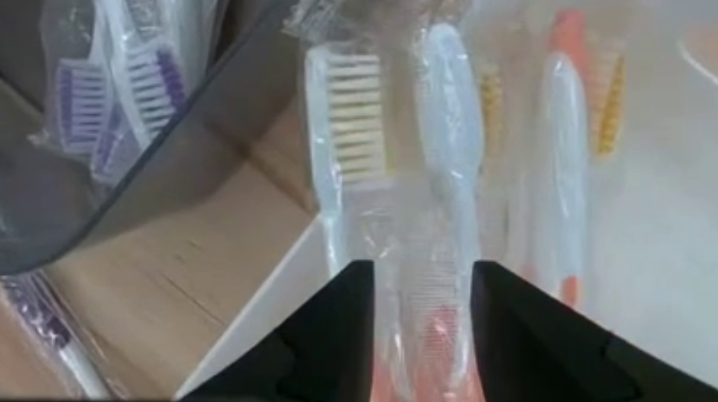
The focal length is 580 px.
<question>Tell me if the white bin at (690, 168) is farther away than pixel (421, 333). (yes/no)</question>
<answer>yes</answer>
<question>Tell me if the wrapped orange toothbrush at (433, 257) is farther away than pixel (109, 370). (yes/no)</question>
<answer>no</answer>
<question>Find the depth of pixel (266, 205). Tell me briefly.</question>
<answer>I'd say 7.5 inches.</answer>
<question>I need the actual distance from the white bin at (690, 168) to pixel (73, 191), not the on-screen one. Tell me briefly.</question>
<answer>That's roughly 8.0 inches.</answer>
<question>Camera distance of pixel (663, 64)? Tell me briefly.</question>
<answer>Somewhere near 7.1 inches.</answer>
